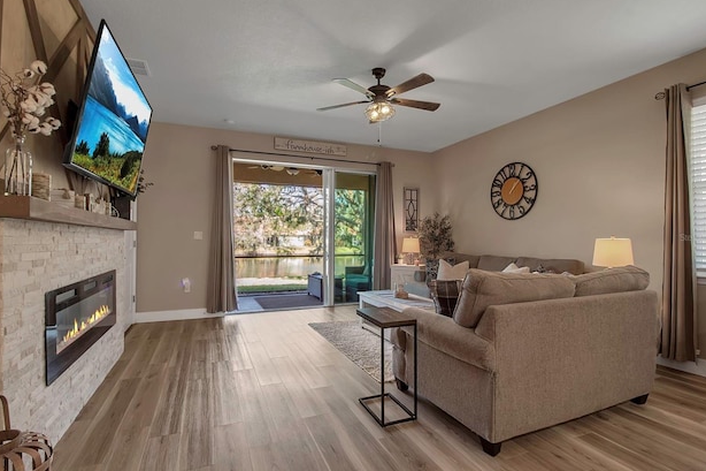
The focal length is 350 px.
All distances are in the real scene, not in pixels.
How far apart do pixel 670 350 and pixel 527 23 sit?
10.0 feet

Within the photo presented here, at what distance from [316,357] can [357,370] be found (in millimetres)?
510

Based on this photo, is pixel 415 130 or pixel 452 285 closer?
pixel 452 285

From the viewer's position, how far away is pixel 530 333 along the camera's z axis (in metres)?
1.93

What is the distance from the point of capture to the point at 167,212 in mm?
4987

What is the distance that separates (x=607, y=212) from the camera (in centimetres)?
380

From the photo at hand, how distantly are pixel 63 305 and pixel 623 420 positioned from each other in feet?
11.7

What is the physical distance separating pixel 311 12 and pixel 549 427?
3221 millimetres

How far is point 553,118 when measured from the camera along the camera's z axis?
437 centimetres

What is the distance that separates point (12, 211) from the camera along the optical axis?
1409 mm

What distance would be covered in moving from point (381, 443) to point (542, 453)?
34.8 inches

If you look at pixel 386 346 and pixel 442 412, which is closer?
pixel 442 412

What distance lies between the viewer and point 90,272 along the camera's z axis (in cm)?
255

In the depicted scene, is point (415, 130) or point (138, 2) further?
point (415, 130)

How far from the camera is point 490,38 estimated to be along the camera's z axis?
286 centimetres

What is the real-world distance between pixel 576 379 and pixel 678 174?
229cm

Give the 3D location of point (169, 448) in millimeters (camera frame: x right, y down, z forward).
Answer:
(-1028, 1193, 1951)

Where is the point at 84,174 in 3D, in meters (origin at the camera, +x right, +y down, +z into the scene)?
(-1.72, -0.39, 2.24)

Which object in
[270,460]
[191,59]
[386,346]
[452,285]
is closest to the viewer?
[270,460]

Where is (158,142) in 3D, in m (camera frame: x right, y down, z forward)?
(-2.76, -1.32, 4.95)

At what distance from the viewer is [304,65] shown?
330 centimetres

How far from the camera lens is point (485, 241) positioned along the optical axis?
5.48 meters

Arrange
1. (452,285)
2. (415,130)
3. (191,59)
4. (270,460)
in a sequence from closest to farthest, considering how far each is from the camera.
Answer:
(270,460)
(452,285)
(191,59)
(415,130)
